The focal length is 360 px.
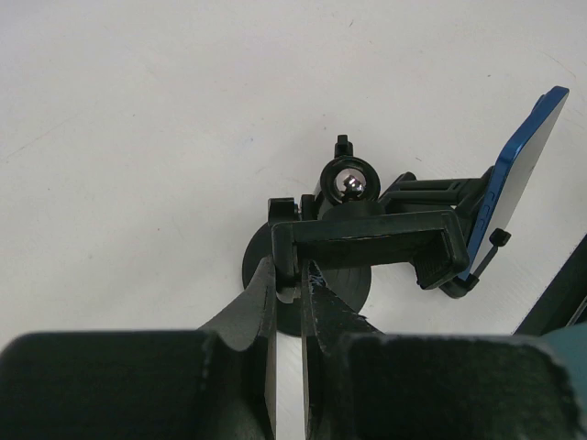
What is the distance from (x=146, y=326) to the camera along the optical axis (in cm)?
29.5

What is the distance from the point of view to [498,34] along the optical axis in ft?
1.460

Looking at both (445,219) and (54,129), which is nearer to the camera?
(445,219)

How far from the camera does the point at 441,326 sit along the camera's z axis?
0.309 meters

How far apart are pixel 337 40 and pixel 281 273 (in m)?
0.384

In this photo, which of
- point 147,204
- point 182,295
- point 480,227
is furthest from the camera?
point 147,204

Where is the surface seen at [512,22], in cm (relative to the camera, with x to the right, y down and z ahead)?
(27.7, -26.0, 45.4)

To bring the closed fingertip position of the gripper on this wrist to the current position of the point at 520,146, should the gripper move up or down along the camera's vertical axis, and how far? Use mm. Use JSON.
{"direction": "up", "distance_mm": 57}

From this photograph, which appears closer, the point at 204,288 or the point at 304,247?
the point at 304,247

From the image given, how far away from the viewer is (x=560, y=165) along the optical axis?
1.241 ft

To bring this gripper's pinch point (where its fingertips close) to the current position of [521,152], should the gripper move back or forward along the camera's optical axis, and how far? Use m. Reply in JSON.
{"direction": "forward", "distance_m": 0.031}

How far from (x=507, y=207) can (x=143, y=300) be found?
0.290 meters

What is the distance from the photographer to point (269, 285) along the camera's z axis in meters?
0.110

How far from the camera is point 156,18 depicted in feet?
1.382

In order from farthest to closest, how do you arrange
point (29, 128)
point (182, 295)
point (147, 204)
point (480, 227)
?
1. point (29, 128)
2. point (147, 204)
3. point (182, 295)
4. point (480, 227)

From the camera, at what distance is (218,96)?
1.262 ft

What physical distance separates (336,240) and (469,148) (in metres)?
0.314

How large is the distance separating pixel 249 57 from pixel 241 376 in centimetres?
41.9

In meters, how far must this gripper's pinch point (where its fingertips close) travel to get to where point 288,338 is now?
0.166

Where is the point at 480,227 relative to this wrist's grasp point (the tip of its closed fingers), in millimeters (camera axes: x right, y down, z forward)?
(117, -16, 74)

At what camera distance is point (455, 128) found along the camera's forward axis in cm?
38.7

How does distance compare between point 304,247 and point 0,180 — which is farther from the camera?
point 0,180

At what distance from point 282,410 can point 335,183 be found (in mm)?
207

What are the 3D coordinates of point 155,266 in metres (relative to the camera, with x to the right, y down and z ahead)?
(-0.122, 0.035, 0.313)

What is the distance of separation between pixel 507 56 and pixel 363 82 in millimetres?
189

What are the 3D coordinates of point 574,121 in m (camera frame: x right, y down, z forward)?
(0.314, -0.118, 0.401)

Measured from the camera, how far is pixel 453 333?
30.8cm
